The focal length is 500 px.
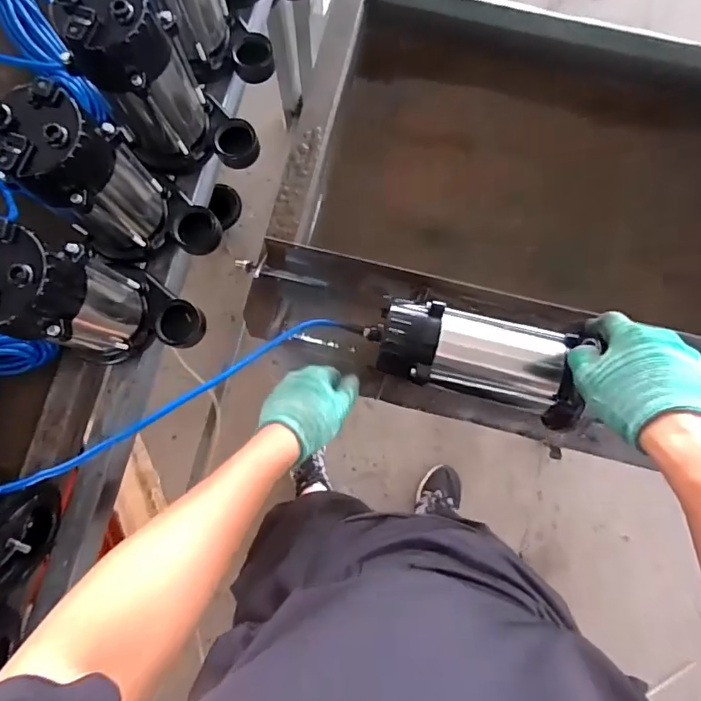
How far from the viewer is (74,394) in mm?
618

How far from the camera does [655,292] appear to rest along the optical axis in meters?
0.871

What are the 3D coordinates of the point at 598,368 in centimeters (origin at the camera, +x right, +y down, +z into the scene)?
(20.8, 1.3, 43.2)

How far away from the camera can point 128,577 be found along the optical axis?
1.182 ft

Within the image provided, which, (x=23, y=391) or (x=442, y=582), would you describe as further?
(x=23, y=391)

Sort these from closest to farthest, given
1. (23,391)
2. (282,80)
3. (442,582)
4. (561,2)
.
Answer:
(442,582) < (23,391) < (282,80) < (561,2)

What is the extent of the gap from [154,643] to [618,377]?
0.398 m

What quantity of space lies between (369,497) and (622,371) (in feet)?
3.591

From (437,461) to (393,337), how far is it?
948 millimetres

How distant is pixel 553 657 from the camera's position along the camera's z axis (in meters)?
0.335

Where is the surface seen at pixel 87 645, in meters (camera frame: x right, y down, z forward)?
(-0.166, 0.183, 0.326)

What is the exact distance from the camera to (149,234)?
59.3 centimetres

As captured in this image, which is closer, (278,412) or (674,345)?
(674,345)

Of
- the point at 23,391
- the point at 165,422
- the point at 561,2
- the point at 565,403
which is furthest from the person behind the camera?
the point at 561,2

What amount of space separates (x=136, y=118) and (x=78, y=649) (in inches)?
20.45

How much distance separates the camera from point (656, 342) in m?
0.418

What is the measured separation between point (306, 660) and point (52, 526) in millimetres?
425

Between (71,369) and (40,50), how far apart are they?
1.461 ft

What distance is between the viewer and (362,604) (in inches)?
14.20

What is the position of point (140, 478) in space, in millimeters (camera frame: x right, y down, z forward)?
(-537, 319, 1282)

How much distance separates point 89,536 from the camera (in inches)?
24.03

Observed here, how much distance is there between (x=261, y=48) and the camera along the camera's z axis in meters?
0.616
